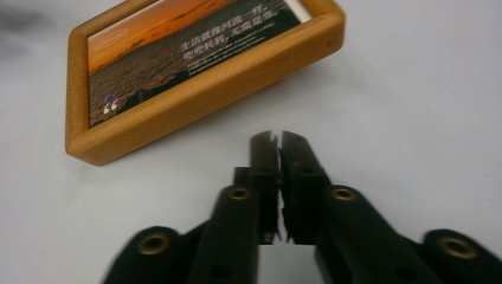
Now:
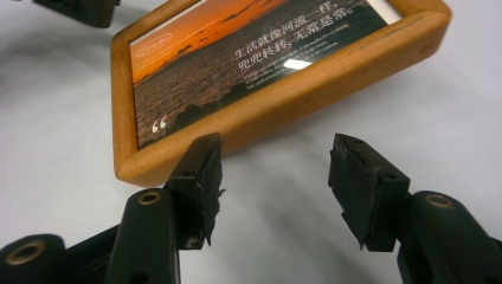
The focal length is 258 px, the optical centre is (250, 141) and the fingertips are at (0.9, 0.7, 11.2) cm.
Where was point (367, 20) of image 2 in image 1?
[287, 20]
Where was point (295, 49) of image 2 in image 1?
[231, 42]
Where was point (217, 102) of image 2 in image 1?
[163, 86]
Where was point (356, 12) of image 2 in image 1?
[280, 14]
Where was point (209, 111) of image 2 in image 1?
[155, 93]
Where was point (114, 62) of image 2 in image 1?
[71, 53]
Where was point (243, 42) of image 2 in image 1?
[189, 36]
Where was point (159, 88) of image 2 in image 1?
[112, 75]
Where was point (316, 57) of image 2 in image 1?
[246, 48]
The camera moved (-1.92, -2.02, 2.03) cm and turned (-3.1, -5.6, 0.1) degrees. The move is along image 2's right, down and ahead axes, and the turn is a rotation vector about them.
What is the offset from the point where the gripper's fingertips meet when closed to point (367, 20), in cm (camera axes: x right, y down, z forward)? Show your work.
Match in image 1: (287, 20)
Lens distortion: small
With the camera's turn undone = (287, 20) rotated by (3.1, 5.6, -0.1) degrees = (314, 0)
Parallax in x = 314 − 367 = -53 px
Pixels from centre = 314 − 250 = 64 px
Depth = (focal length × move right − pixels from centre × move ahead) ÷ parallax = (258 × (-1.92) − 64 × 2.03) ÷ (-53) = (-495.36 − 129.92) ÷ (-53) = -625.28 ÷ (-53) = 11.8 cm
Right of the camera = (x − centre x) × depth ÷ focal length = (367 − 250) × 11.8 ÷ 258 = 5.4 cm
Down from the camera = (y − centre y) × depth ÷ focal length = (20 − 141) × 11.8 ÷ 258 = -5.5 cm
Offset = (right, down, depth) − fingertips = (5.4, -5.5, 11.8) − (0.9, 0.7, 11.2) = (4.5, -6.2, 0.6) cm
Between the fingers? no
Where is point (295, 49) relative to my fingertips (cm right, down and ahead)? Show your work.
Match in image 1: (231, 42)
Lens distortion: small
With the camera's turn undone = (231, 42) rotated by (3.1, 5.6, -0.1) degrees = (256, 26)
Parallax in x = 256 − 295 = -39 px
Pixels from centre = 256 − 250 = 6 px
Depth = (focal length × move right − pixels from centre × move ahead) ÷ parallax = (258 × (-1.92) − 6 × 2.03) ÷ (-39) = (-495.36 − 12.18) ÷ (-39) = -507.54 ÷ (-39) = 13.0 cm
Right of the camera = (x − centre x) × depth ÷ focal length = (295 − 250) × 13.0 ÷ 258 = 2.3 cm
Down from the camera = (y − centre y) × depth ÷ focal length = (49 − 141) × 13.0 ÷ 258 = -4.6 cm
Offset = (right, down, depth) − fingertips = (2.3, -4.6, 13.0) − (0.9, 0.7, 11.2) = (1.4, -5.3, 1.8) cm
Between the fingers? no
